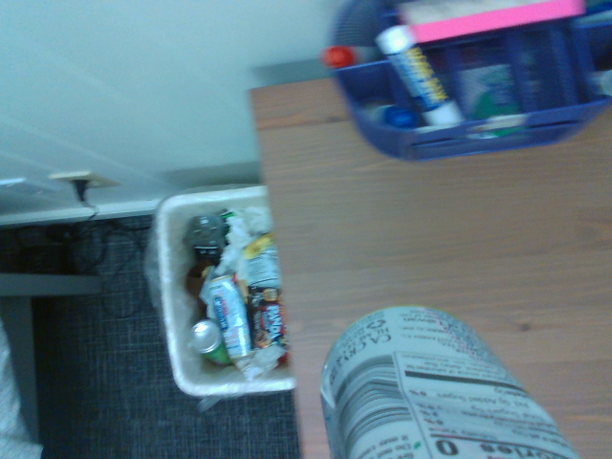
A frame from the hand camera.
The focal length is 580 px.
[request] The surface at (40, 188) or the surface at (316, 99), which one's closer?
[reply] The surface at (316, 99)
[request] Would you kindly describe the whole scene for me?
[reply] The photo looks down on a wooden surface beside a pale wall, with a can in the foreground and a blue organizer holding a glue stick and other supplies. To the left, a white bin full of trash sits on a dark carpeted floor, near a plug in a wall outlet.
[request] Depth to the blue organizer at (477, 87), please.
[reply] 51.7cm
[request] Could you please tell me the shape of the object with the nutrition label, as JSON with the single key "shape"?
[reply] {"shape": "cylinder"}
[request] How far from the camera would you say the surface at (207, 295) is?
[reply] 108.7cm
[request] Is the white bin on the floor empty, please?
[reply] No, it has trash in it.
